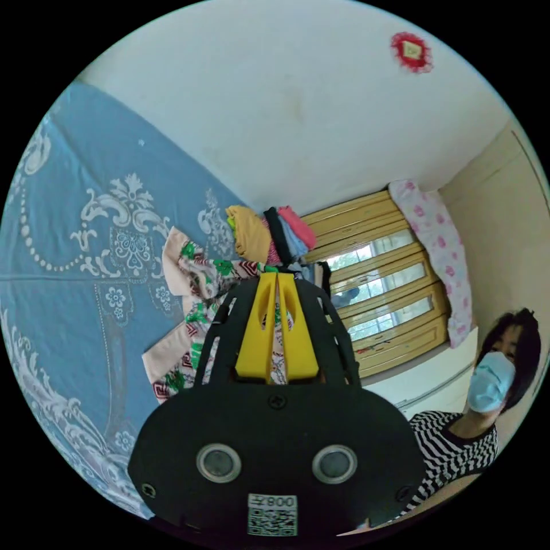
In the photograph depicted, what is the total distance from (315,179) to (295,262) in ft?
1.776

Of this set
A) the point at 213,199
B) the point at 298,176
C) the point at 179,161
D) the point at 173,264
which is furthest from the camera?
the point at 298,176

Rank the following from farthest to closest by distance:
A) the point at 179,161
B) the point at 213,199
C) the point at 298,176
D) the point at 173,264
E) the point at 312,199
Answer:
the point at 312,199, the point at 298,176, the point at 213,199, the point at 179,161, the point at 173,264

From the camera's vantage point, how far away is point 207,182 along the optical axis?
0.595 meters

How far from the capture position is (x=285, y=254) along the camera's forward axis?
986mm

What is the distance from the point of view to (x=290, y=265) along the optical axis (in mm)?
942

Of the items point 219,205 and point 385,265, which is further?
point 385,265

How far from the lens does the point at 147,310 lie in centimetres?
24.6

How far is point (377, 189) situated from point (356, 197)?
20.9 centimetres

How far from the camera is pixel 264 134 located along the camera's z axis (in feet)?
1.616

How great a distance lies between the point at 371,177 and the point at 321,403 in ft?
4.484

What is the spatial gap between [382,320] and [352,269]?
53.7 centimetres

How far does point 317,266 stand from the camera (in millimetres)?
899

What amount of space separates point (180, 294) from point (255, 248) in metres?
0.517

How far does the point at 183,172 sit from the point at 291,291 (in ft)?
2.049

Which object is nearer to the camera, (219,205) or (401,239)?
(219,205)

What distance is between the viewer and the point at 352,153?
2.211ft

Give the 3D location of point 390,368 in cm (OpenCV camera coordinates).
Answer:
(107.3, 83.1, 116.4)

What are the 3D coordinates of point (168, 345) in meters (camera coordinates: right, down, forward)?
(-0.217, 0.132, 0.265)

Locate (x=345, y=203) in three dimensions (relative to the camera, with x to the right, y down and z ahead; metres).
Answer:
(0.617, -0.687, 1.278)

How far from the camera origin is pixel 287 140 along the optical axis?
0.545 metres

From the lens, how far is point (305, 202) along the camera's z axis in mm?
1127

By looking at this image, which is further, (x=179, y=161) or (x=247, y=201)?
(x=247, y=201)
